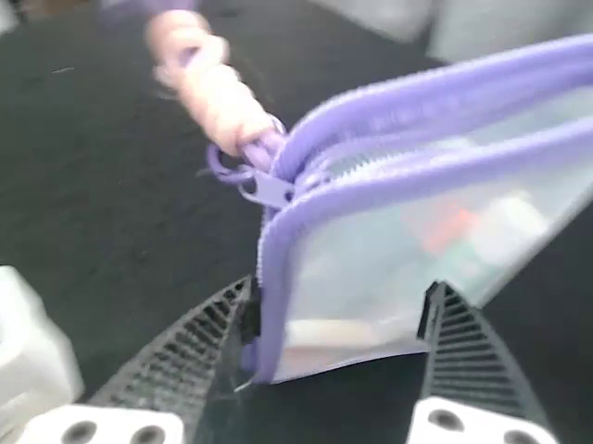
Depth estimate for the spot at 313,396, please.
Somewhere near 26.8 centimeters.
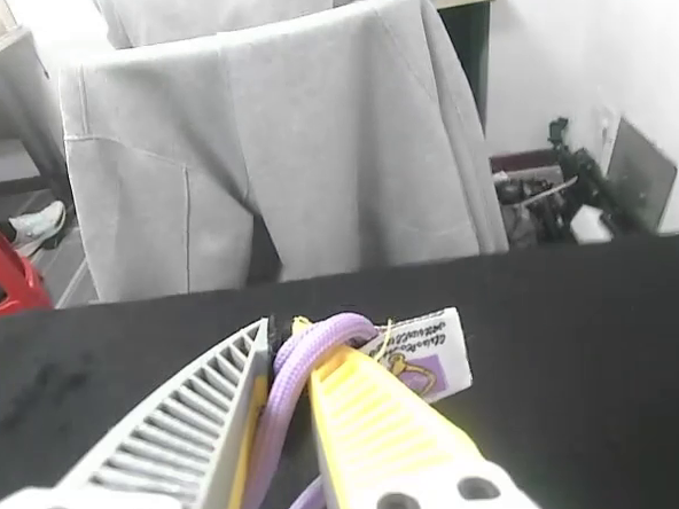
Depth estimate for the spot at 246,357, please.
Somewhere near 11.6 centimeters.
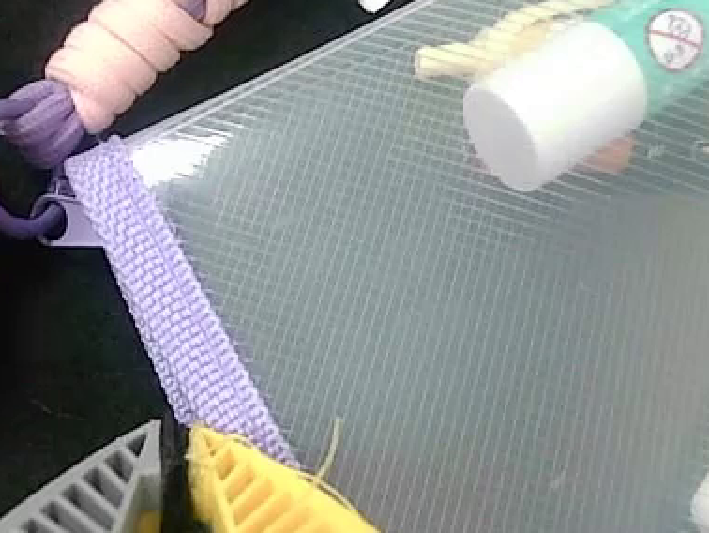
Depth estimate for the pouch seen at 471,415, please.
Somewhere near 15.6 centimeters.
